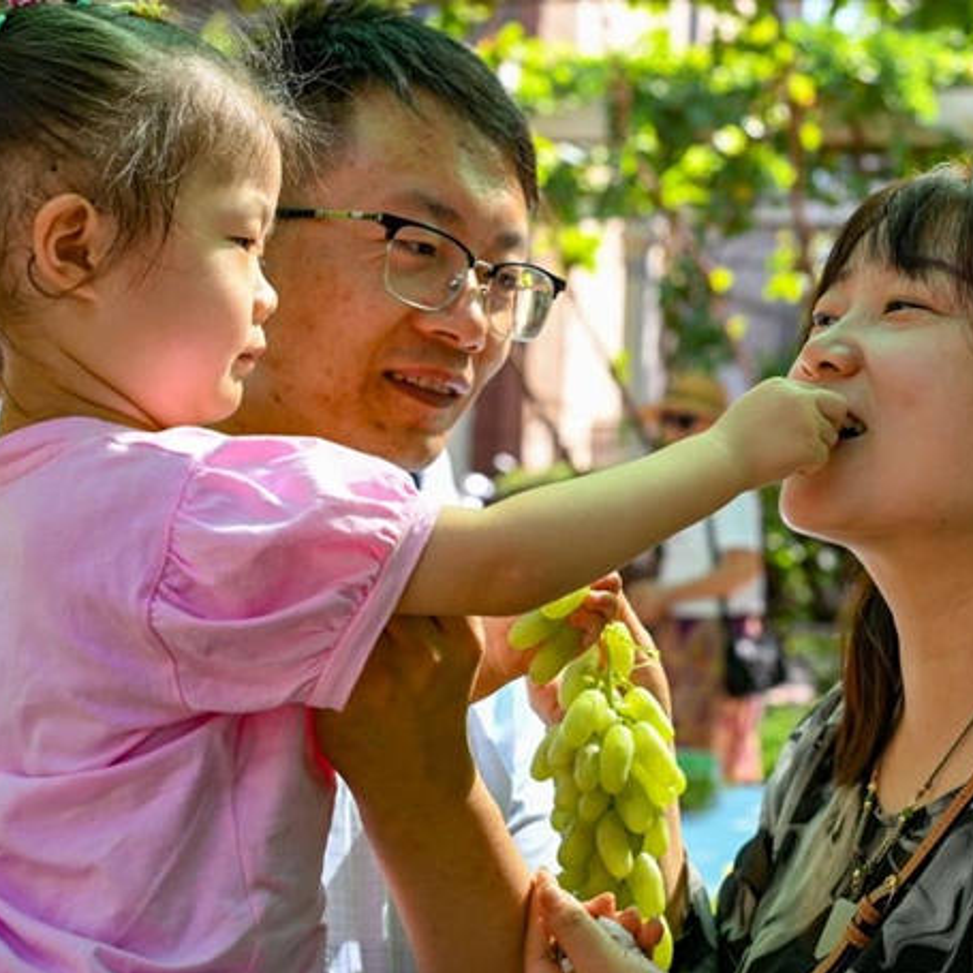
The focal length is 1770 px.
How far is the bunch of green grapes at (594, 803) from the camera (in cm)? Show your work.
Endpoints: (580, 589), (666, 970)
Physical size: about 38.6 cm
Size in the image = sqrt((666 - 580)^2 + (970 - 589)^2) = 391 px
Depth = focal length * physical size / size in the image = 1770 * 38.6 / 391 = 174.7 cm
